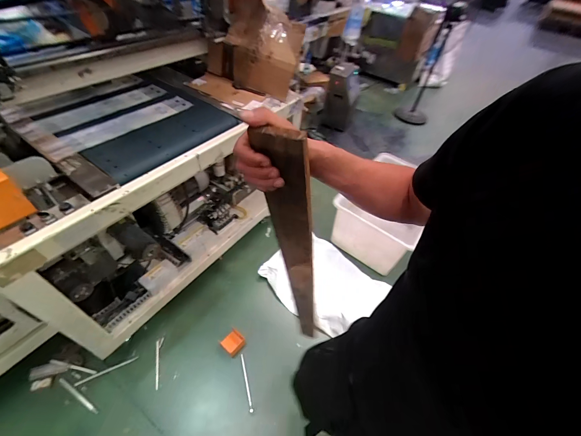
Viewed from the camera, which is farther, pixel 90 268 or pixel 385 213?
pixel 90 268

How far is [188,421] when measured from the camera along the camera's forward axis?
3.807ft

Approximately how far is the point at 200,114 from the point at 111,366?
1252 millimetres

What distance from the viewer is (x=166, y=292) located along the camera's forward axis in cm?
135.1

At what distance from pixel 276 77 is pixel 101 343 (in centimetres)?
162.8

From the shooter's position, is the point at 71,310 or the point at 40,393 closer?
the point at 71,310

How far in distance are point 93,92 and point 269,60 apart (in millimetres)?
819

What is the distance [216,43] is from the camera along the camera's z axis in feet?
4.408

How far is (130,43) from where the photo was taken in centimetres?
100.7

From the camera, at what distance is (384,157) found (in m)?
2.085

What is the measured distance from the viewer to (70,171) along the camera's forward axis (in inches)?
35.79

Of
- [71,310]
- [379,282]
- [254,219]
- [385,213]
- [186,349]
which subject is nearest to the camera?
[385,213]

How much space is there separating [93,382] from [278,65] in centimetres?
177.6

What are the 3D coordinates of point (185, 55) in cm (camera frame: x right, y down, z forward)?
(-47.3, -73.0, 120.1)

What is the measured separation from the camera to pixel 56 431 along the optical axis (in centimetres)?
111.6

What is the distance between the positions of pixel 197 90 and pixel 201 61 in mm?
359

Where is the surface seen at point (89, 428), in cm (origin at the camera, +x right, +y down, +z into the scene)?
(-84.3, 88.6, 112.6)

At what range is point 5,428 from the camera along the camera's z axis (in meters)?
1.112

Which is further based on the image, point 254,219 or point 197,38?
point 254,219

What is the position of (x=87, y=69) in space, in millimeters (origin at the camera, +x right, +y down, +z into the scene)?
(-784, -575, 1037)

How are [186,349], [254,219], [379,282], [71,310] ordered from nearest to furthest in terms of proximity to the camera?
[71,310] < [186,349] < [379,282] < [254,219]

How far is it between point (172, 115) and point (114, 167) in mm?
426

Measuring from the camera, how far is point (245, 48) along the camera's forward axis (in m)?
1.353
